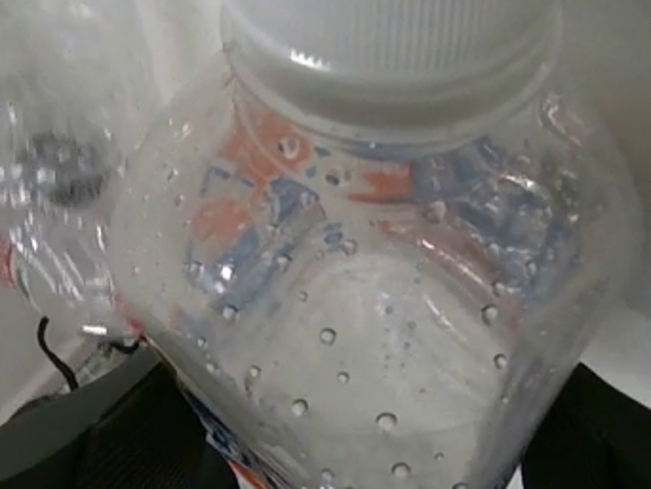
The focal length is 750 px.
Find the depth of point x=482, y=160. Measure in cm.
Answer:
About 7.8 centimeters.
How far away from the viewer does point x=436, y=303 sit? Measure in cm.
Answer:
About 7.8 centimeters.
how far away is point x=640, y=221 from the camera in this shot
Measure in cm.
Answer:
About 13.1 centimeters.
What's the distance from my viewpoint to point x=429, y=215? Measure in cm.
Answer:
About 7.8 centimeters.
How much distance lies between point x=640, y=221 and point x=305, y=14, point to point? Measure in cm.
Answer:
About 9.1 centimeters.
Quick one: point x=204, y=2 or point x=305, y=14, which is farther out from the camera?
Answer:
Point x=204, y=2.
